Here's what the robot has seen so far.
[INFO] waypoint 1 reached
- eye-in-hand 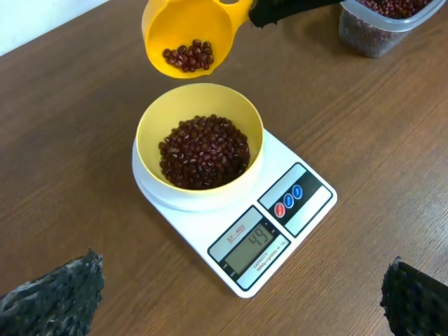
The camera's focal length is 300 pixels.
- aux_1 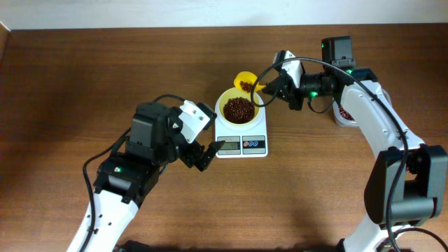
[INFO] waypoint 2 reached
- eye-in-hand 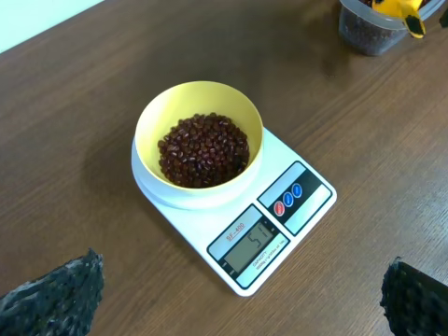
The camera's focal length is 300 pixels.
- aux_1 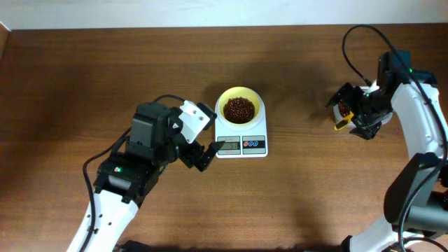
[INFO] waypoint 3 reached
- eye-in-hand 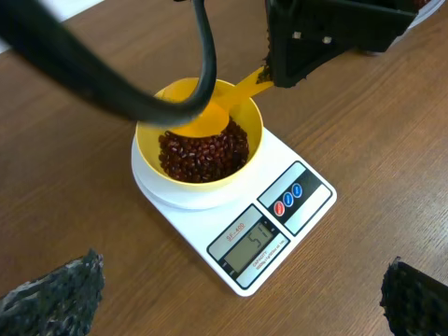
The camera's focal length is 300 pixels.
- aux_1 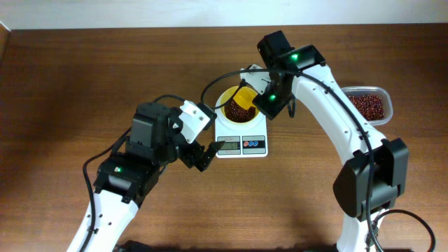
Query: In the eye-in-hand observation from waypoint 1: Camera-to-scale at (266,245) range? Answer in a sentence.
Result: From where the picture was taken, the scale at (266,245) is about 12.0 in away.
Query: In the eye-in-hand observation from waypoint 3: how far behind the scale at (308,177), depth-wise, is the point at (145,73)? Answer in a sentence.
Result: Along the optical axis, the point at (145,73) is offset behind the scale at (308,177) by 4.1 in.
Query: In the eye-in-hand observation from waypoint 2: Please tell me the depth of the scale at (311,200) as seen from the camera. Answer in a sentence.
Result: Measured from the camera, the scale at (311,200) is 12.7 in away.
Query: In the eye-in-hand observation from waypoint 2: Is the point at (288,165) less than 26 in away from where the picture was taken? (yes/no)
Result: Yes.
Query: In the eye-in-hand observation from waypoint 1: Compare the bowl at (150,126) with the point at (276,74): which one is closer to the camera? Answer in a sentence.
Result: The nearer to the camera, of the bowl at (150,126) and the point at (276,74), is the bowl at (150,126).
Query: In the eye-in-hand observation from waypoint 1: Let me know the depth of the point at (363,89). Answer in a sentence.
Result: The distance from the camera to the point at (363,89) is 16.1 in.
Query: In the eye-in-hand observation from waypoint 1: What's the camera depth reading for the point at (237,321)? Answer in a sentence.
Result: The distance between the lens and the point at (237,321) is 11.5 in.
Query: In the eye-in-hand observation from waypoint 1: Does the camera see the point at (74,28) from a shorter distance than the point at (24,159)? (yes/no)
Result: No.
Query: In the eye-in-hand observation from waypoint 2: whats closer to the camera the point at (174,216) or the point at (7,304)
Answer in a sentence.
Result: The nearer to the camera, of the point at (174,216) and the point at (7,304), is the point at (7,304).
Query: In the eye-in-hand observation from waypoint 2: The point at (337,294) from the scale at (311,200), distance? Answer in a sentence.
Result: The 3D distance between the point at (337,294) and the scale at (311,200) comes to 3.9 in.
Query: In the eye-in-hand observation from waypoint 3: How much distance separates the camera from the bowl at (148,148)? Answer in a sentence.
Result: The range from the camera to the bowl at (148,148) is 11.8 in.
